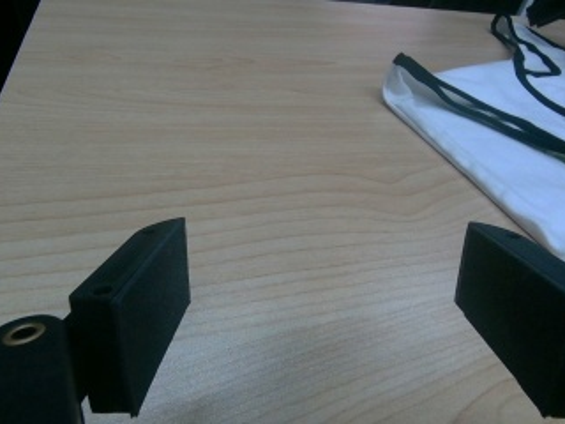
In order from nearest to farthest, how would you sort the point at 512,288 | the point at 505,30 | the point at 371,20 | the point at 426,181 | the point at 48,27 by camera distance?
the point at 512,288 → the point at 426,181 → the point at 48,27 → the point at 371,20 → the point at 505,30

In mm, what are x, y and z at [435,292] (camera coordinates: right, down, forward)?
(63, 33, 157)

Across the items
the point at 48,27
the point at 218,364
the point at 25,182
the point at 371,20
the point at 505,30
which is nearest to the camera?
the point at 218,364

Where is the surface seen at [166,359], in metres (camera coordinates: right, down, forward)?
(-0.037, 0.047, 0.122)

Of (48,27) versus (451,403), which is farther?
(48,27)

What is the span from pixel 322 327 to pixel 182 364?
0.162ft

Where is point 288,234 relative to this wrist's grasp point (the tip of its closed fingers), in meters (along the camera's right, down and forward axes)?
(-0.008, 0.002, 0.057)

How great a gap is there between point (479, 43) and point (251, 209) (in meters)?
0.401

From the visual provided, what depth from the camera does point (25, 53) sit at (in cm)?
26.3

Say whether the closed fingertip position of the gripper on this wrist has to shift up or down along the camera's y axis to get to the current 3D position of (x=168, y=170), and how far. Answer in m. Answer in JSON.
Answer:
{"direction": "up", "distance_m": 0.028}

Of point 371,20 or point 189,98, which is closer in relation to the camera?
point 189,98

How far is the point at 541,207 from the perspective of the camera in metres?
0.204

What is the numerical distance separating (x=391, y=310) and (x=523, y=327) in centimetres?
7.3

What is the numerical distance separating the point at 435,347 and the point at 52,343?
0.124m

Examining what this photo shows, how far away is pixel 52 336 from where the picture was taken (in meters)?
0.060

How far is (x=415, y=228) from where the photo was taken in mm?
184

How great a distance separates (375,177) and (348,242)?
0.056 m

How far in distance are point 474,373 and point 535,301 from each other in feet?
0.242

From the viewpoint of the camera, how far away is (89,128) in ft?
0.686

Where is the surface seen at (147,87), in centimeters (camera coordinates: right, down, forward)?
(-8.8, -8.2, 25.1)

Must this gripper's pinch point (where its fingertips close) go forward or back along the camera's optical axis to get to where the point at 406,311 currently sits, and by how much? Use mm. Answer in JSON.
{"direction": "forward", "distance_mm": 34}

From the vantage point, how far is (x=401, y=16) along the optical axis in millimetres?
472

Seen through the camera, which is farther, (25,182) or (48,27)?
(48,27)

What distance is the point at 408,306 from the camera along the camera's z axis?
0.150 meters

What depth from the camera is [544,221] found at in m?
0.195

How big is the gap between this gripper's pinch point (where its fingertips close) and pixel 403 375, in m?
0.058

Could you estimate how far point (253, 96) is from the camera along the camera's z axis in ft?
0.859
